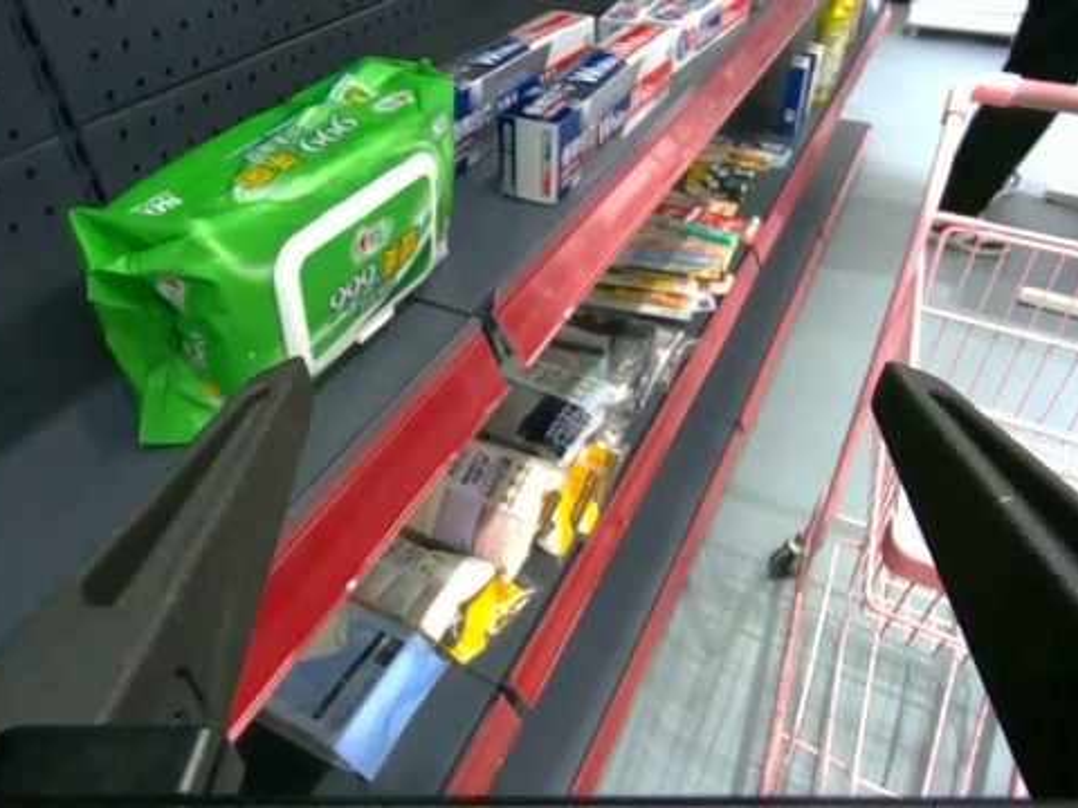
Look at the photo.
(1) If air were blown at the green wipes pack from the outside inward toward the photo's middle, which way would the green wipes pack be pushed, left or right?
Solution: right
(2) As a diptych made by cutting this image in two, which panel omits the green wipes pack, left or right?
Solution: right
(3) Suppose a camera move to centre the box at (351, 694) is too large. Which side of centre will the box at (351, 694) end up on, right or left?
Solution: right
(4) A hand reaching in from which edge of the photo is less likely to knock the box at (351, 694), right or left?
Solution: right
